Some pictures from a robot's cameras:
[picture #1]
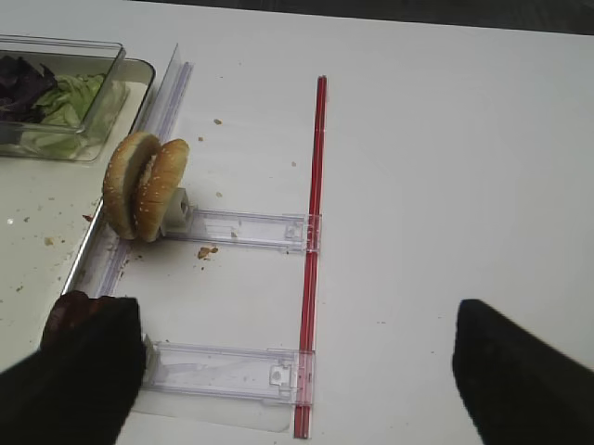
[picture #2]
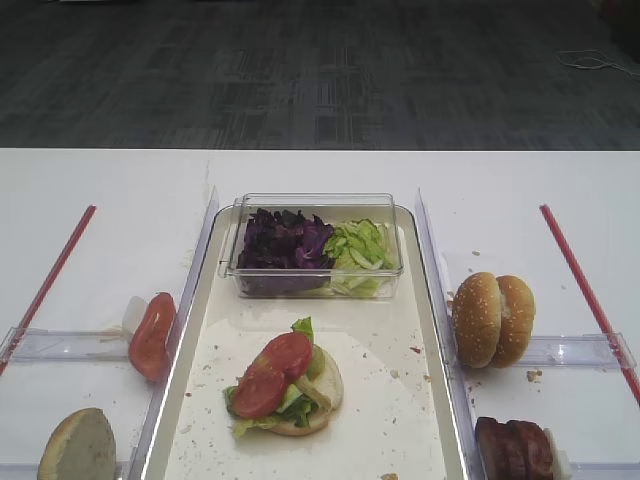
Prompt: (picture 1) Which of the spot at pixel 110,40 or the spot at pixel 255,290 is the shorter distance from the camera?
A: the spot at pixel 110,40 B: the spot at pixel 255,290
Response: B: the spot at pixel 255,290

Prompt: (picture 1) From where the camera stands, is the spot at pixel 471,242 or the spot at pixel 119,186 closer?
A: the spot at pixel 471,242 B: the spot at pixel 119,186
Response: B: the spot at pixel 119,186

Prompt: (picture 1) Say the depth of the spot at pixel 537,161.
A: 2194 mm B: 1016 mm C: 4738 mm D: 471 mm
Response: D: 471 mm

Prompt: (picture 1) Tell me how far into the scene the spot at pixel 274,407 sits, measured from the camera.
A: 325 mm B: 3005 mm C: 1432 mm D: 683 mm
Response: A: 325 mm

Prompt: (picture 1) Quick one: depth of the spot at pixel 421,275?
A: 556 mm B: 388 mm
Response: B: 388 mm

